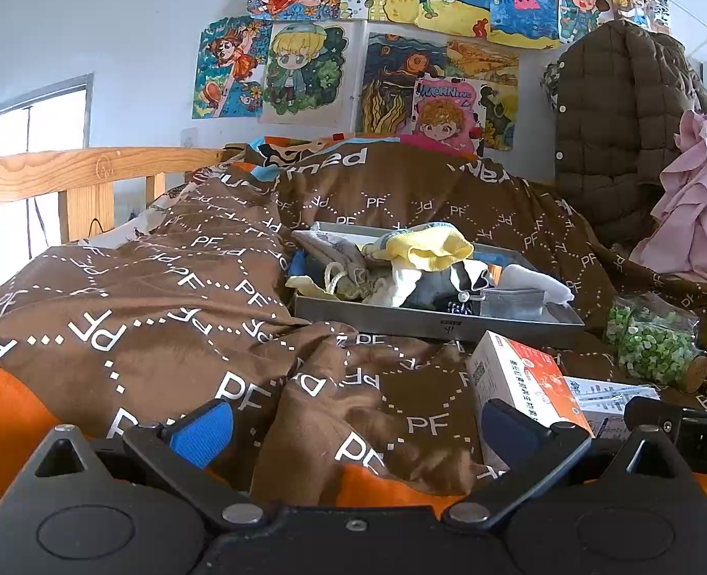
closer one (pixel [112, 77], the wooden rail @ [43, 175]): The wooden rail @ [43, 175]
nearer of pixel [324, 402] and pixel [469, 261]: Pixel [324, 402]
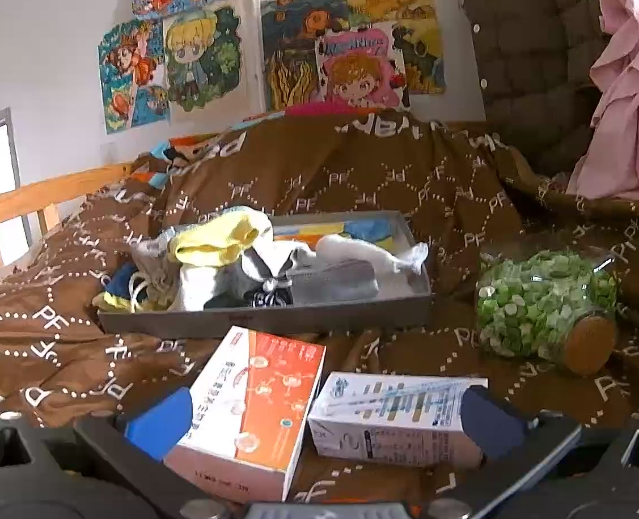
closer one (the brown quilted coat @ [537, 17], the brown bedspread @ [38, 324]): The brown bedspread
nearer of the white box @ [390, 415] and the yellow sock @ [214, 241]: The white box
